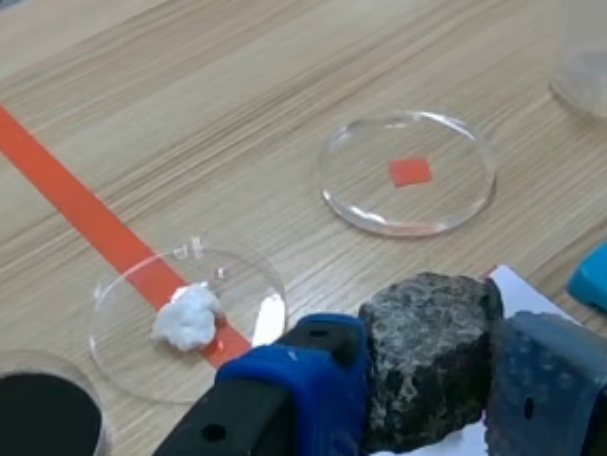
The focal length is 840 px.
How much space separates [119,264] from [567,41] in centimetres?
26.6

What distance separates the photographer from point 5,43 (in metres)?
0.560

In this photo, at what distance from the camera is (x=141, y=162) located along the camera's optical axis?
46.9 cm

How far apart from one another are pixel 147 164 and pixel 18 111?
0.098 m

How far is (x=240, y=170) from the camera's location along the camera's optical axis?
460 millimetres

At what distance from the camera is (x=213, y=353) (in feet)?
1.221

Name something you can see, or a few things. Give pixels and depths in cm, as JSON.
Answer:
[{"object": "rough grey-black mineral", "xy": [431, 353], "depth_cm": 14.0}]

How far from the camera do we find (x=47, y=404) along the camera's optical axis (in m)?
0.355

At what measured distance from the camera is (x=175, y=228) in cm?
43.2

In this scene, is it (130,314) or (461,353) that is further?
(130,314)

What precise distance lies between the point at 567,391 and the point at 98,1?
53.4 centimetres

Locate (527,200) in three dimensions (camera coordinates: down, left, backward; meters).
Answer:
(-0.014, -0.115, -0.430)

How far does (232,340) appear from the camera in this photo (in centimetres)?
37.7

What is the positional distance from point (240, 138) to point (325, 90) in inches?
2.46

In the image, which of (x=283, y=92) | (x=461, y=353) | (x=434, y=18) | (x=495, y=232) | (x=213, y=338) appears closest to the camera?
(x=461, y=353)

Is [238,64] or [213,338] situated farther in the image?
[238,64]

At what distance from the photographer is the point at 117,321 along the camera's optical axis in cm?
39.0

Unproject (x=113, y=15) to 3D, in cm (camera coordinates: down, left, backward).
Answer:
(-13.7, 12.4, -57.4)
